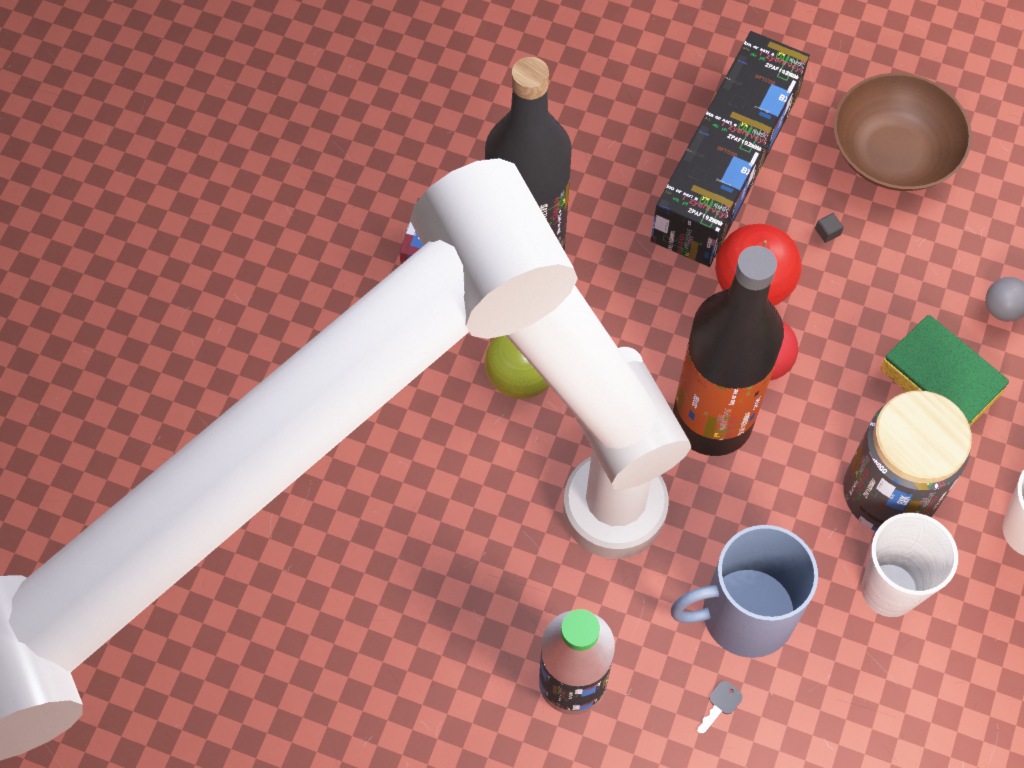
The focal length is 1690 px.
**How far apart, point to point, are the cube seen at (x=829, y=228) and the bottle seen at (x=730, y=358)?**
around 0.32 m

**Report the depth value at the surface at (x=806, y=590).**
around 1.42 m

**How much distance separates the camera from the surface at (x=928, y=401)?**
around 1.43 m

**Please determine how far apart the box seen at (x=729, y=148) and the bowl seen at (x=902, y=131) are.**
around 0.21 m

**Would you say the bottle seen at (x=730, y=358) is behind the cube seen at (x=829, y=228), depth-wise, from the camera's view?**
nope

**Looking at this photo, is the surface at (x=953, y=751) farther from the camera than the bowl seen at (x=902, y=131)?**
nope

**Say the depth of the box seen at (x=729, y=148).**
around 1.61 m

**I need to know if the surface at (x=508, y=377) is closer than 3 m to the camera.**
yep

